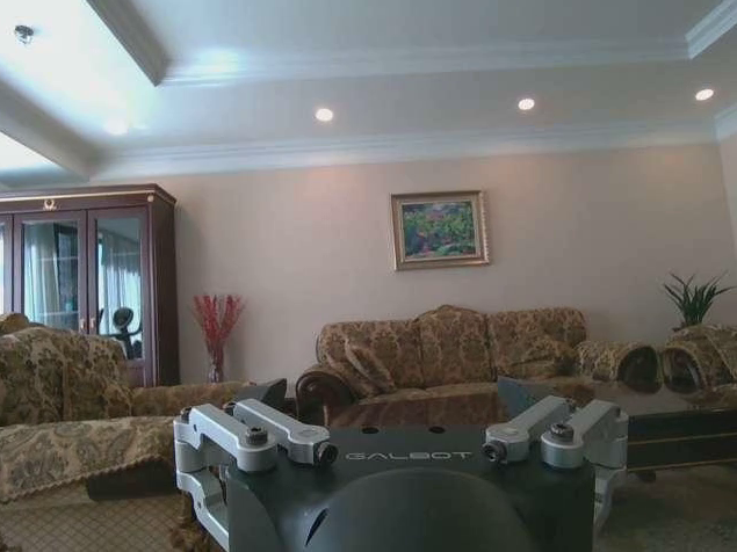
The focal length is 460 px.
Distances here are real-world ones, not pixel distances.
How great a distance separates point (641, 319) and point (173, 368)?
3732 mm

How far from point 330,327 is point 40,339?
1.93 metres

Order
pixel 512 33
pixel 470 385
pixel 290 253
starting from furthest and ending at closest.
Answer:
pixel 290 253
pixel 470 385
pixel 512 33

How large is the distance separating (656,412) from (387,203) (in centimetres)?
255.8

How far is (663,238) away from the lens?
12.547 feet

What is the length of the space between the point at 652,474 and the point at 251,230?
3.10 m

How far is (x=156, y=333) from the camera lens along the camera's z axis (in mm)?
3188

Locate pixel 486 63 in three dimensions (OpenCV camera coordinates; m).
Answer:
(0.746, -1.344, 2.892)

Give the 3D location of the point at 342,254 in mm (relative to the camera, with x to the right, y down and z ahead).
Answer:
(-208, -170, 3701)

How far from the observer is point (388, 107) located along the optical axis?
10.930 feet

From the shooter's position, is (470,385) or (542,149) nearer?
(470,385)

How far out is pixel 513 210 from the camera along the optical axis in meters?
3.81

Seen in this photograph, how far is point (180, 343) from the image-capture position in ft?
11.67

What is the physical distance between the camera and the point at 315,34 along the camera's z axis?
2.63 metres

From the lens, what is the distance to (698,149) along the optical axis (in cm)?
394.8

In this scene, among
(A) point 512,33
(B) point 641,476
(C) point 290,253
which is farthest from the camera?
(C) point 290,253

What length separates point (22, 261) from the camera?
3.21 m

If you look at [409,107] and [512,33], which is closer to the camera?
[512,33]

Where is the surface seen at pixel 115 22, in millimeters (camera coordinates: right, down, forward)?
(-1274, -1277, 2305)

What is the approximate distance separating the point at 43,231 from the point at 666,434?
388.1 centimetres

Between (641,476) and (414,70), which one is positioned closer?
(641,476)

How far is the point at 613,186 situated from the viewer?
3.87m

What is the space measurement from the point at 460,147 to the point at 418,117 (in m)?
0.51
